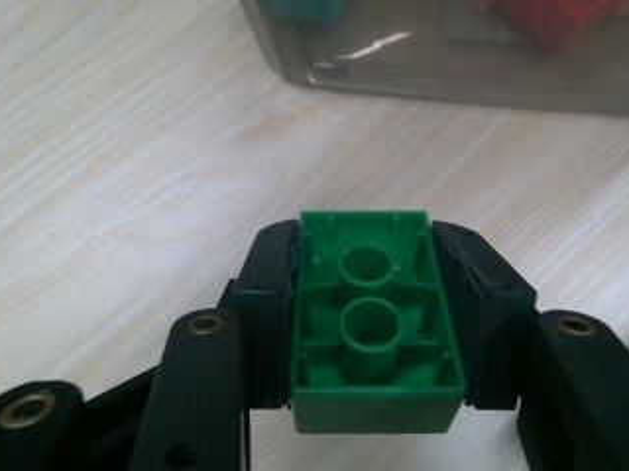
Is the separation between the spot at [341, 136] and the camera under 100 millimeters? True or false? False.
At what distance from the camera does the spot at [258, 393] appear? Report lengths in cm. 7.9 centimeters.
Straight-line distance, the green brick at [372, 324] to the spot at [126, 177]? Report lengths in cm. Around 13.1 centimeters.
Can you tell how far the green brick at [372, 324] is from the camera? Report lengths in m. Approximately 0.088 meters.
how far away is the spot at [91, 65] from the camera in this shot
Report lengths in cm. It's roughly 19.0 centimeters from the lens.
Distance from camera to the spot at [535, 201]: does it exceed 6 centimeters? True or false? True.
